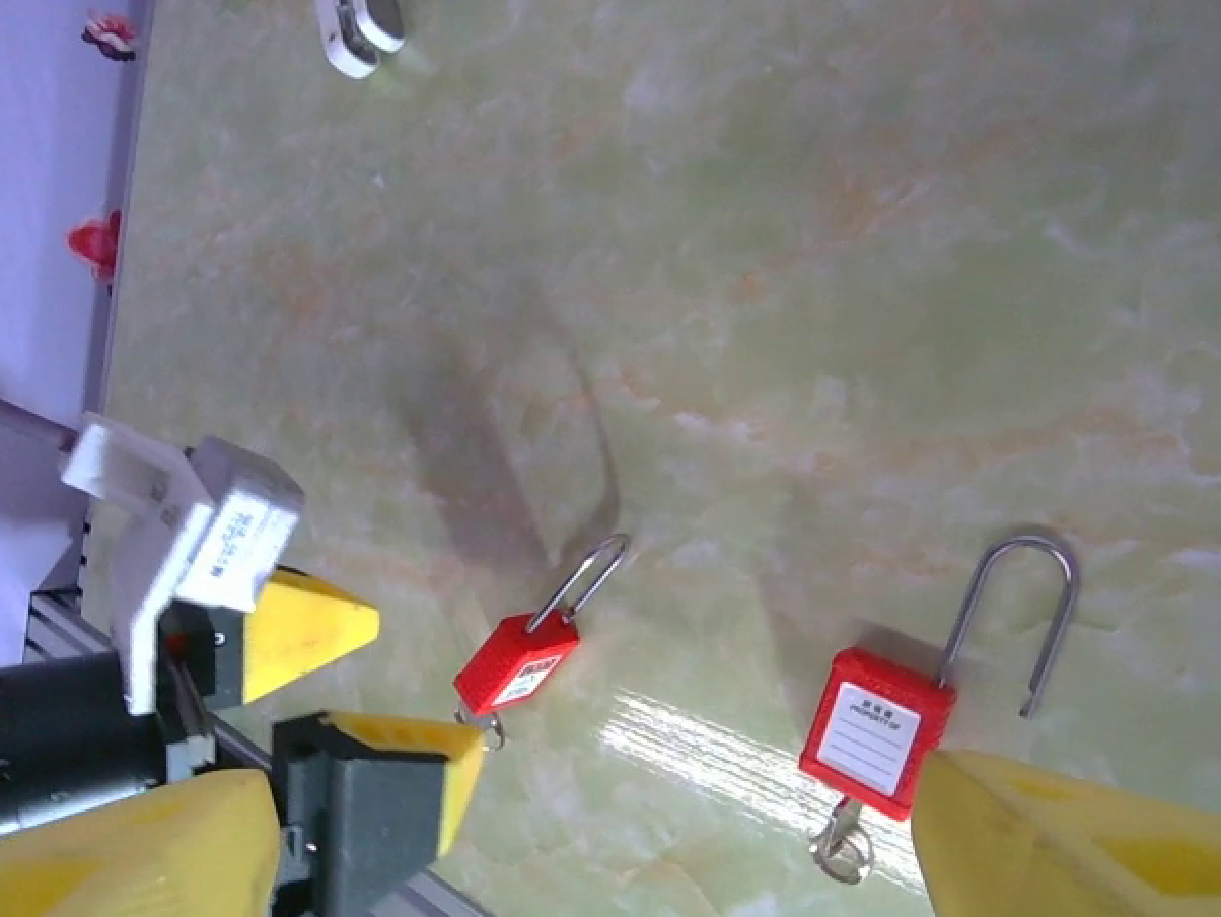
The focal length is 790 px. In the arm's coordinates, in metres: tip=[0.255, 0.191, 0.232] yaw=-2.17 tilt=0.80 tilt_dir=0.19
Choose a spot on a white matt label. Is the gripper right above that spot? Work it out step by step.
White matt label: at (867, 741)
Going straight down, the gripper lands at: (969, 635)
Gap right in the picture ≈ -0.030 m
Gap up in the picture ≈ -0.035 m
Picture right, in the arm's axes = (cos(yaw), sin(yaw)) = (cos(-2.17), sin(-2.17)) = (-0.564, -0.826)
Picture up, in the arm's axes = (-sin(yaw), cos(yaw)) = (0.826, -0.564)
Move = gap right × picture right + gap up × picture up = -0.030 × (-0.564, -0.826) + (-0.035) × (0.826, -0.564) = (-0.012, 0.045) m
Goal = tip + move = (0.255, 0.191) + (-0.012, 0.045) = (0.243, 0.236) m
Distance to move = √((-0.012)² + 0.045²) = 0.047 m
Lined up (within 0.02 m)? 0.047 ≥ 0.02, so no
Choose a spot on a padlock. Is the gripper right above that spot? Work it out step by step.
Padlock: at (524, 650)
Going straight down, the gripper lands at: (969, 635)
Gap right in the picture ≈ -0.168 m
Gap up in the picture ≈ -0.009 m
Picture right, in the arm's axes = (cos(yaw), sin(yaw)) = (cos(-2.17), sin(-2.17)) = (-0.564, -0.826)
Picture up, in the arm's axes = (-sin(yaw), cos(yaw)) = (0.826, -0.564)
Move = gap right × picture right + gap up × picture up = -0.168 × (-0.564, -0.826) + (-0.009) × (0.826, -0.564) = (0.087, 0.144) m
Goal = tip + move = (0.255, 0.191) + (0.087, 0.144) = (0.342, 0.335) m
Distance to move = √(0.087² + 0.144²) = 0.168 m
Lined up (within 0.02 m)? 0.168 ≥ 0.02, so no
